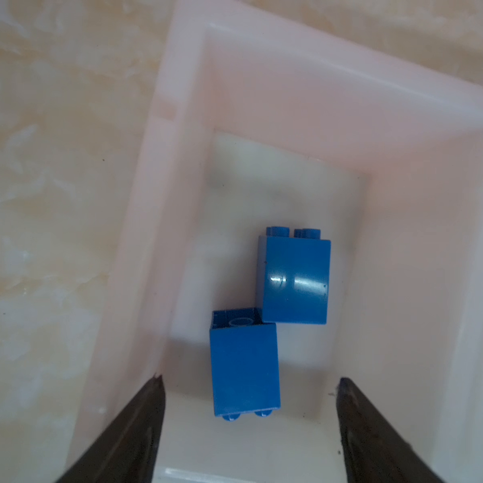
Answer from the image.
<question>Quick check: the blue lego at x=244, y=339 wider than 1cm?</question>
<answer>Yes</answer>
